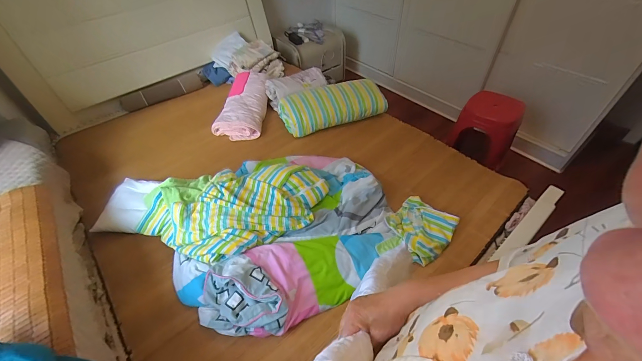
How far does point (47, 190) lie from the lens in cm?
102.3

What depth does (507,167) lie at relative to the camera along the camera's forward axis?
1867 millimetres

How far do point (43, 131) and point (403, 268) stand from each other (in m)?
1.78

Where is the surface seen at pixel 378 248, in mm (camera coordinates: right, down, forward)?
(206, 245, 1008)

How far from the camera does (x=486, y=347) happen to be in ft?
0.80

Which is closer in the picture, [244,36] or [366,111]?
[366,111]

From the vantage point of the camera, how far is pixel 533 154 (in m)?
1.84

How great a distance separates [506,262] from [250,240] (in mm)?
728

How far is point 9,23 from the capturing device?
1357 mm

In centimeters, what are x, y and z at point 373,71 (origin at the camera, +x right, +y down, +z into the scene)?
(50.6, -104.8, 270.8)

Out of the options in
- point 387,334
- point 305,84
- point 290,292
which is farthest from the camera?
point 305,84

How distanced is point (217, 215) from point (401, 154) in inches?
35.05

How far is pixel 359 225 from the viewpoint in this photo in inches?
41.15

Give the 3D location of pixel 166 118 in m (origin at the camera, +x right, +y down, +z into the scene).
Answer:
(-0.924, -0.372, 1.683)

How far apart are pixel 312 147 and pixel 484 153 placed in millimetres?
1115

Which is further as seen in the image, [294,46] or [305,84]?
[294,46]

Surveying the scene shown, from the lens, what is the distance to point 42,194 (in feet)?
3.24

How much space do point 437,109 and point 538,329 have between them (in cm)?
230.3

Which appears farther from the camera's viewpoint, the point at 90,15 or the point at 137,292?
the point at 90,15

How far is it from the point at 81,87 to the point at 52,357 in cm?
158.5

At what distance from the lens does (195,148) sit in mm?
1597

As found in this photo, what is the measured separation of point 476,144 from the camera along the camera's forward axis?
170.8cm

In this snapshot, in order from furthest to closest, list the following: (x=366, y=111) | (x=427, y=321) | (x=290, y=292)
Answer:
(x=366, y=111), (x=290, y=292), (x=427, y=321)
